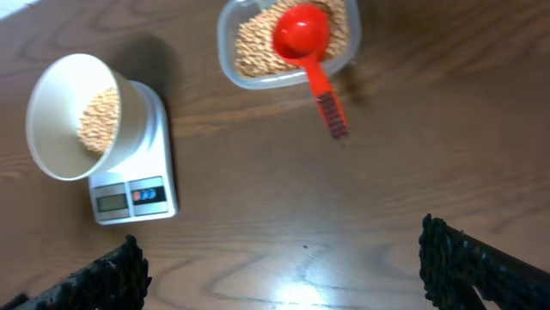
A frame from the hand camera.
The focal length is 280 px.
Along the camera's viewing axis, the spot at pixel x=129, y=210 is 430 mm out.
Of the spot at pixel x=129, y=215 and the spot at pixel x=60, y=193, the one farther from the camera is the spot at pixel x=60, y=193.
Measured in 3D, the distance from the spot at pixel x=312, y=258 to the spot at pixel x=350, y=246 is 50 mm.
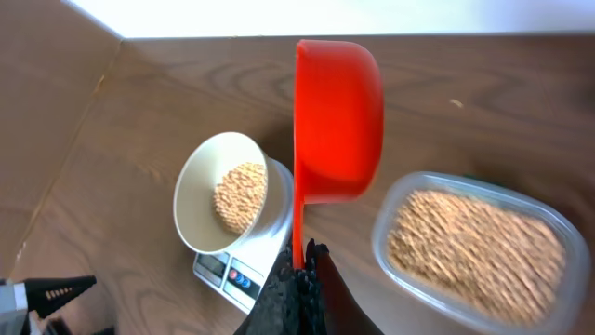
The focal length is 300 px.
Along the camera's viewing axis, the spot at pixel x=572, y=112 is 318 mm out.
Of the spot at pixel x=197, y=113 and the spot at pixel x=88, y=147, the one farther from the camera is the spot at pixel x=88, y=147.
Measured in 3D, the distance from the spot at pixel x=109, y=109 to the spot at pixel x=197, y=113 is 396 mm.
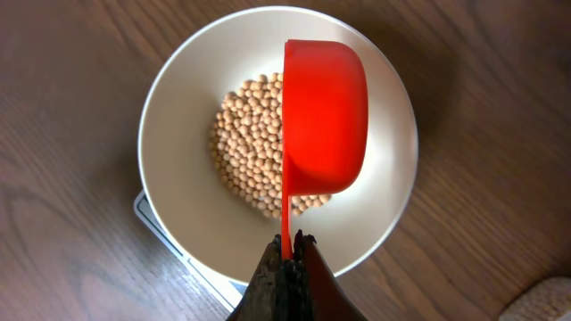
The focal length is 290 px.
Along the camera's viewing axis, the spot at pixel x=263, y=162 is 228 mm out.
Of the spot at pixel x=85, y=114 and the spot at pixel x=526, y=242, the one farther from the camera is the spot at pixel x=85, y=114.
Measured in 3D, the distance from the spot at pixel x=263, y=162 to the spot at pixel x=111, y=269 is 215 mm.
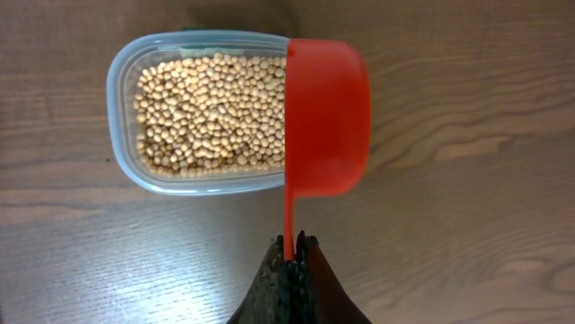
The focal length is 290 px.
Along the camera's viewing axis, the spot at pixel x=526, y=28 is 378 mm out.
Of the spot at pixel x=46, y=294 and the spot at pixel x=502, y=97, the one farther from the camera is the spot at pixel x=502, y=97.
Measured in 3D, the distance from the spot at pixel x=46, y=294 to the spot at pixel x=502, y=97 is 555 mm.
